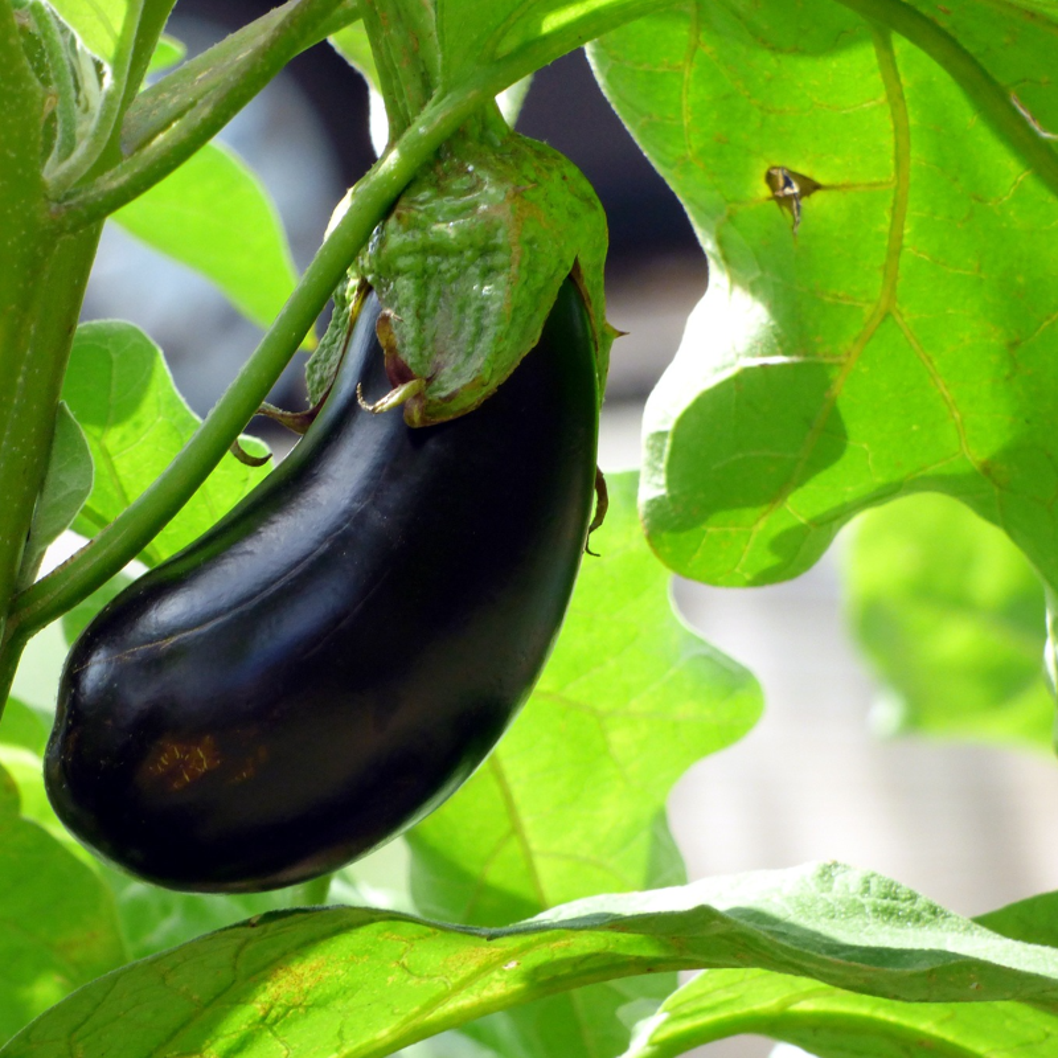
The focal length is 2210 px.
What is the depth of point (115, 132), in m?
0.388
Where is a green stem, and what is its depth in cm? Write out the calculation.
Location: (245, 382)
Edges: (27, 636), (479, 89)
Size in pixels = sqrt((479 - 27)^2 + (636 - 89)^2) = 710 px
Physical size ≈ 12.4 cm
Distance = focal length * physical size / size in pixels = 2210 * 12.4 / 710 = 38.6 cm
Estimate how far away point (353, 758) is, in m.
0.382
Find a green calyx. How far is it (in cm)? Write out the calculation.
Location: (482, 269)
Edges: (405, 417), (548, 147)
Size in pixels = sqrt((548 - 405)^2 + (417 - 147)^2) = 306 px
Physical size ≈ 5.5 cm
Distance = focal length * physical size / size in pixels = 2210 * 5.5 / 306 = 39.7 cm
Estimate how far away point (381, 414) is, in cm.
39.6
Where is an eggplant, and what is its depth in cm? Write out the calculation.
Location: (336, 635)
Edges: (103, 857), (595, 376)
Size in pixels = sqrt((595 - 103)^2 + (857 - 376)^2) = 688 px
Physical size ≈ 12.0 cm
Distance = focal length * physical size / size in pixels = 2210 * 12.0 / 688 = 38.5 cm
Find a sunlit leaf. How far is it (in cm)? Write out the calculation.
Location: (142, 434)
Edges: (83, 325), (195, 537)
Size in pixels = sqrt((195 - 83)^2 + (537 - 325)^2) = 240 px
Physical size ≈ 5.7 cm
Distance = focal length * physical size / size in pixels = 2210 * 5.7 / 240 = 52.5 cm
